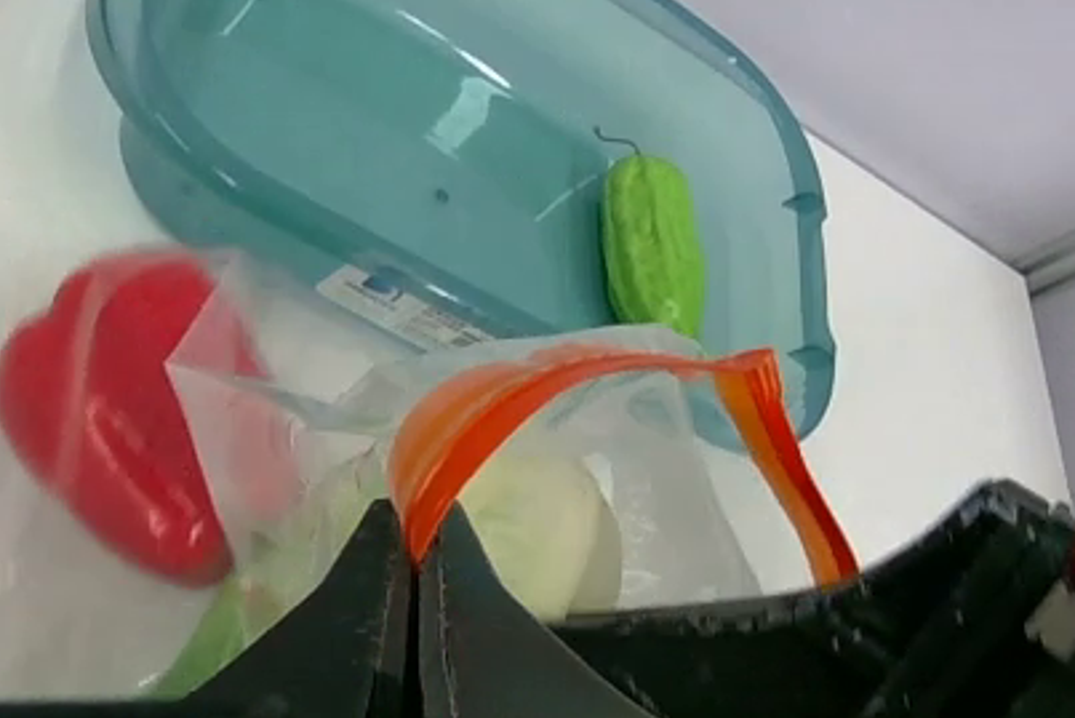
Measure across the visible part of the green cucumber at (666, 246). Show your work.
Physical size ~ 4.8 cm
Endpoints: (604, 246), (700, 246)
Size in the image = 700 - 604 = 96 px
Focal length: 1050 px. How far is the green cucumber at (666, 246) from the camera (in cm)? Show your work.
Depth = focal length * physical size / size in the image = 1050 * 4.8 / 96 = 52.5 cm
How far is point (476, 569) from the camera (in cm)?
11.5
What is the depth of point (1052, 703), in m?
0.167
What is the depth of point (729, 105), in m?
0.573
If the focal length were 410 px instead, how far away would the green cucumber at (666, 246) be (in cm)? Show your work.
Depth = focal length * physical size / size in the image = 410 * 4.8 / 96 = 20.5 cm
